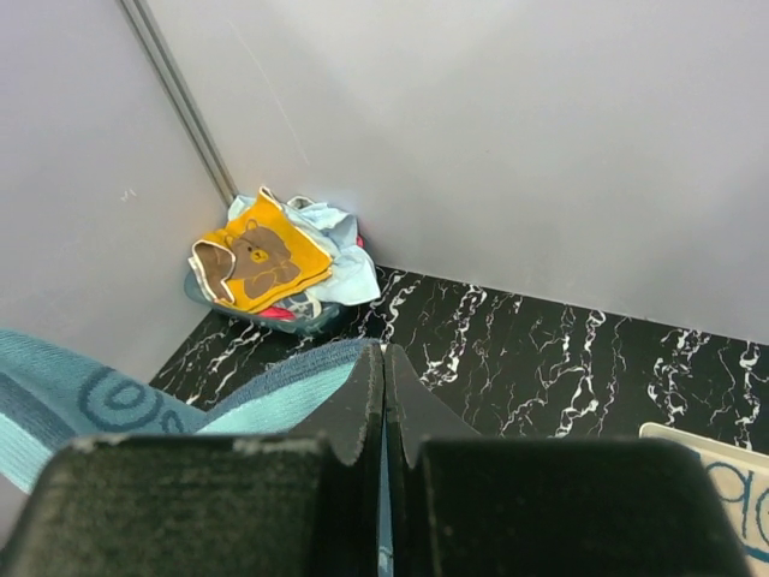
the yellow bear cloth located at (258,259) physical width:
221 mm.
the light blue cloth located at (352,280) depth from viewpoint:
831 mm.
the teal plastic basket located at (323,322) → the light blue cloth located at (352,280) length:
98 mm.
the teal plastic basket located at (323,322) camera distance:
861 mm.
